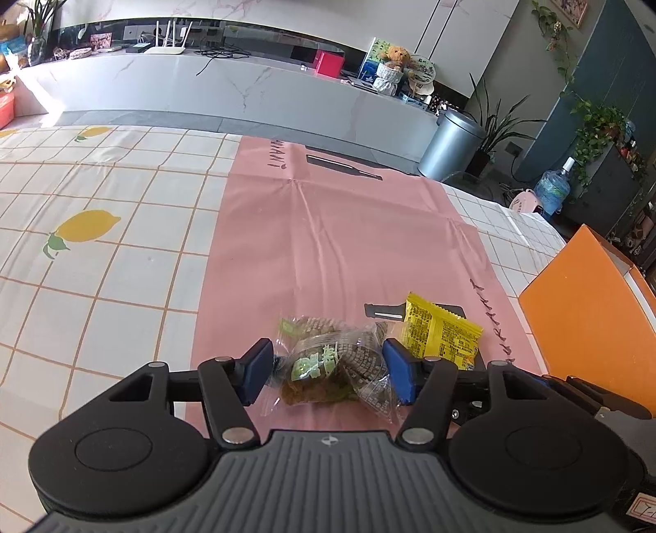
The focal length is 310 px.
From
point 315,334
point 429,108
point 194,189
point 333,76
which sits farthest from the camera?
point 429,108

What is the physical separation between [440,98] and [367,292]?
6.128 ft

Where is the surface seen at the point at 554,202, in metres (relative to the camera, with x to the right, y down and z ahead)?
(1.780, -0.569, 1.871)

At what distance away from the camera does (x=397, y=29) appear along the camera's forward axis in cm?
126.8

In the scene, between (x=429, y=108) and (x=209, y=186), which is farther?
(x=429, y=108)

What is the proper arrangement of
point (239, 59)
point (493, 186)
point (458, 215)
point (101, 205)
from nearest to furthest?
point (101, 205), point (458, 215), point (239, 59), point (493, 186)

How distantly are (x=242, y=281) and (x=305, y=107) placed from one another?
1.45 meters

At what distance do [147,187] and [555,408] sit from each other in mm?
301

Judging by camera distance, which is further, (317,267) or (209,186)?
(209,186)

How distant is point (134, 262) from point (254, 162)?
177mm

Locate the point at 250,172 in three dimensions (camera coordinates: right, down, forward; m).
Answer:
(-0.078, -0.102, 0.287)

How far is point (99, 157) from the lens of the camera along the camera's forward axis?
236mm

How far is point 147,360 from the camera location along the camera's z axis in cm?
14.1

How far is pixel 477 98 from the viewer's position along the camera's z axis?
5.294 ft

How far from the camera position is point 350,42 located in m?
1.32

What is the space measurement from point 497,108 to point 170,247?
2.26 m

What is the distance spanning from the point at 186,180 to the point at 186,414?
208mm

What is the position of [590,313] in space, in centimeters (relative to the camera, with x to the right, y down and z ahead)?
(24.0, 3.5, 20.2)

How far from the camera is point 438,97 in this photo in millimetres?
1576

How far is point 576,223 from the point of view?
227.8 centimetres

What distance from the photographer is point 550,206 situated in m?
1.91

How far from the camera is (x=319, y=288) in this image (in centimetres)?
21.6

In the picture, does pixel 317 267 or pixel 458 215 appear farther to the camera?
pixel 458 215
